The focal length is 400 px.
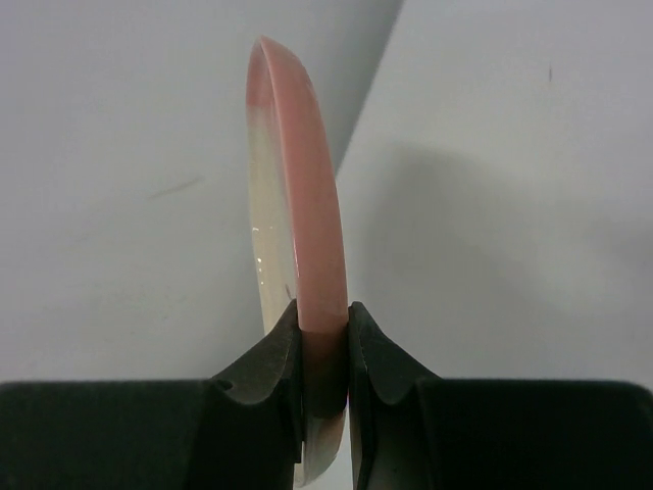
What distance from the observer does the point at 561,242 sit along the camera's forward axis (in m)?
0.262

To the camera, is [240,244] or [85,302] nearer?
[85,302]

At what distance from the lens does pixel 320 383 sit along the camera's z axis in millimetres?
108

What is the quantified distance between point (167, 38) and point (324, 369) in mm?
448

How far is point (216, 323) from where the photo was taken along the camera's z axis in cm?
58.9

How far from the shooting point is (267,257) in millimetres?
239

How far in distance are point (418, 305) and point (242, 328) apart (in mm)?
352

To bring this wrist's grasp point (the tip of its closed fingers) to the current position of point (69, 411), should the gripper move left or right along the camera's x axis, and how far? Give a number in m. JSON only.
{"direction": "left", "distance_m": 0.019}

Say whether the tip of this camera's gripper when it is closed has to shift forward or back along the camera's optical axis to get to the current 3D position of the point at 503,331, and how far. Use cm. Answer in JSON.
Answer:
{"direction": "forward", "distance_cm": 13.2}

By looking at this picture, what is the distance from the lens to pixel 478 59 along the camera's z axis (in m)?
0.350

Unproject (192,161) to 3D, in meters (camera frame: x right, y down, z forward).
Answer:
(-0.170, -0.105, 0.489)

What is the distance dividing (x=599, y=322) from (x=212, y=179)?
0.434m

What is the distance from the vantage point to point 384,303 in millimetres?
377

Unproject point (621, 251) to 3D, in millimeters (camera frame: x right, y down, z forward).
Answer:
(171, 2, 234)

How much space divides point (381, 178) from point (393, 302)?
13.4cm

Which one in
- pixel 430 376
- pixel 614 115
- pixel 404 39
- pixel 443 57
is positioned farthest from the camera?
pixel 404 39

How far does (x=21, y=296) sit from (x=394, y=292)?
41.3cm

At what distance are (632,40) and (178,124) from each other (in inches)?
16.79

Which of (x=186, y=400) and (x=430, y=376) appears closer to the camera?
(x=186, y=400)

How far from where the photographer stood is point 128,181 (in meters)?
0.459

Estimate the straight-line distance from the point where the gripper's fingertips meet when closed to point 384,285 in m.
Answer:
0.240

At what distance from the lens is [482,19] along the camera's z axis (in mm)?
355

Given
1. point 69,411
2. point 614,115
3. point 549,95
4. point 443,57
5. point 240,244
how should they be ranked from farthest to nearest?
point 240,244 → point 443,57 → point 549,95 → point 614,115 → point 69,411

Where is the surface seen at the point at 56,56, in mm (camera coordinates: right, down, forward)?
(-268, -186, 387)

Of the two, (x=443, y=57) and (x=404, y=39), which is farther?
(x=404, y=39)

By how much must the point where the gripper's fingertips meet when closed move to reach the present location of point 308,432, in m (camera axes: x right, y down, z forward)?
(-0.004, 0.027, -0.041)

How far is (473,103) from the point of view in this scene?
1.129 feet
